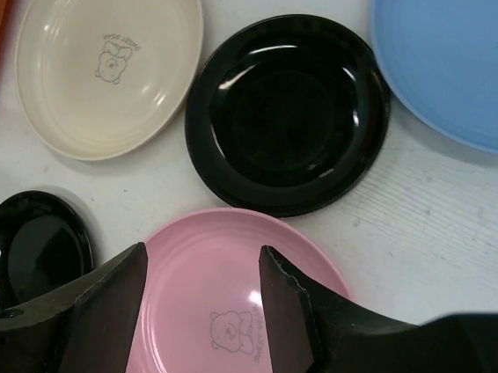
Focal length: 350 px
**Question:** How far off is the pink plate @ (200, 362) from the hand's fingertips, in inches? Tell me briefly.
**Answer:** The straight-line distance between the gripper tips and the pink plate @ (200, 362) is 6.9 inches.

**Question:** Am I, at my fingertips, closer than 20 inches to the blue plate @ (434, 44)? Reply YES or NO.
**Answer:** YES

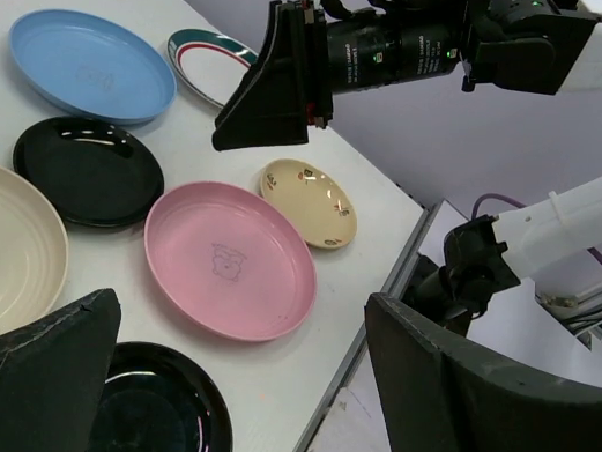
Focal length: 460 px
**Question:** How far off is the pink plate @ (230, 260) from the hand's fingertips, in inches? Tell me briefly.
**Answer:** The straight-line distance between the gripper tips and the pink plate @ (230, 260) is 14.1 inches.

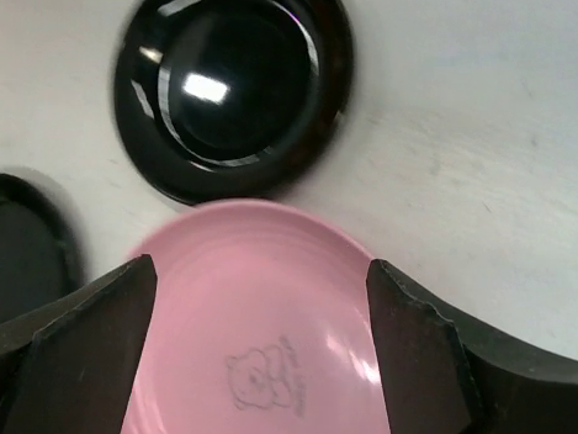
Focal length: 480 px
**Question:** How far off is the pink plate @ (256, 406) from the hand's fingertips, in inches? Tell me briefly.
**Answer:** The straight-line distance between the gripper tips and the pink plate @ (256, 406) is 6.0 inches.

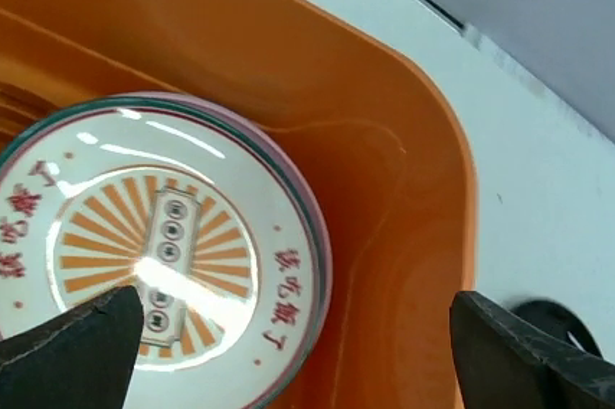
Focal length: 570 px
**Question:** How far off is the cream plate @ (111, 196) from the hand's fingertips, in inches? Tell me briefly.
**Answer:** The straight-line distance between the gripper tips and the cream plate @ (111, 196) is 8.0 inches.

